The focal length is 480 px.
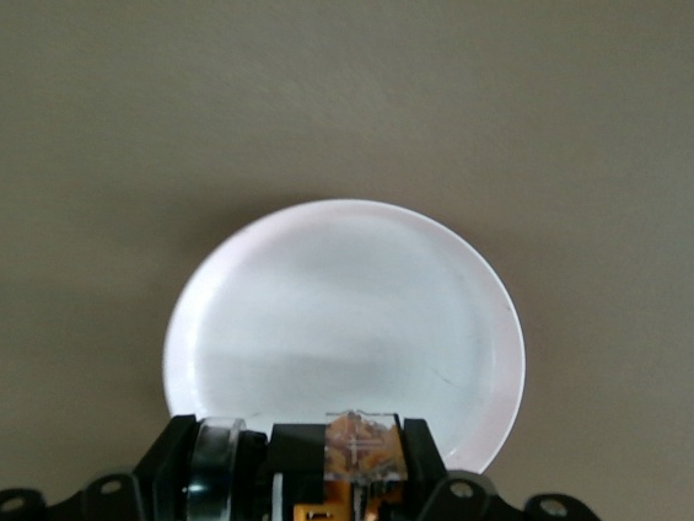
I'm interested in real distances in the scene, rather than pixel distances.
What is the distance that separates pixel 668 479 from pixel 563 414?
8.0cm

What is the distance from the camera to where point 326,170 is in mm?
238

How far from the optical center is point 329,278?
24.8cm

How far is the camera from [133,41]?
22.2 centimetres

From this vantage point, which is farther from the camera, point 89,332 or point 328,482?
point 89,332

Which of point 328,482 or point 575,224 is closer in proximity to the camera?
point 328,482

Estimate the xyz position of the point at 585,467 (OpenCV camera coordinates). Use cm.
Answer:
(14.0, 12.1, 27.8)

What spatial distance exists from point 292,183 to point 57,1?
137 millimetres

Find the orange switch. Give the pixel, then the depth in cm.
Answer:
[361,461], 13.3 cm

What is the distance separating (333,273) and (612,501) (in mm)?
218

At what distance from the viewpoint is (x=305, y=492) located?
12.6 cm

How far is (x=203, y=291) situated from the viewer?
0.237 meters

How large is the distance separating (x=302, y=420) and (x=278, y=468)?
142mm

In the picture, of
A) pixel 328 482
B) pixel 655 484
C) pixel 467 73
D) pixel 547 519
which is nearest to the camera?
pixel 547 519

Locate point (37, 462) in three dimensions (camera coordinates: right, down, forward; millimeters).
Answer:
(-179, 117, 266)

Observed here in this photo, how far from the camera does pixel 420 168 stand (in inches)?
9.42

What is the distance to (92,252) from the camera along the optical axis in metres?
0.242

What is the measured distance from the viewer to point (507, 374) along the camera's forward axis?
25.0 centimetres
